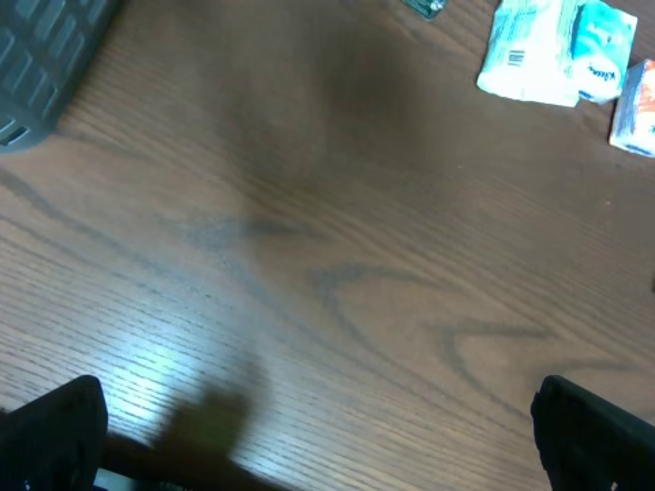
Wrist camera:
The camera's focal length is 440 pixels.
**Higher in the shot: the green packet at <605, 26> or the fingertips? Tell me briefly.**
In the shot, the green packet at <605, 26> appears higher than the fingertips.

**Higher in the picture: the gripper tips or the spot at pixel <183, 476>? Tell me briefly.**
The gripper tips are higher in the picture.

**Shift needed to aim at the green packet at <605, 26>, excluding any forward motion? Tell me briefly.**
9.5 inches right and 3.0 inches up, then it's aligned.

